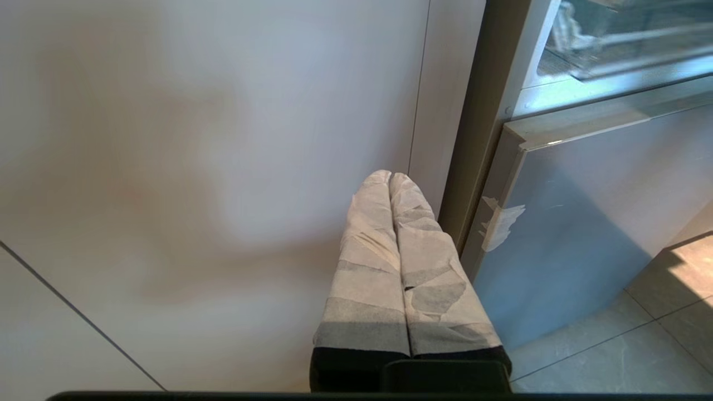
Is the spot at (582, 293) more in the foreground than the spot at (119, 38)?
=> no
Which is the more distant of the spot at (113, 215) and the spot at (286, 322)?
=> The spot at (286, 322) is farther.
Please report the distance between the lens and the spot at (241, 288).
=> I'd say 51.5 centimetres.
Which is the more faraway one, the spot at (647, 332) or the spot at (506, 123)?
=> That's the spot at (647, 332).
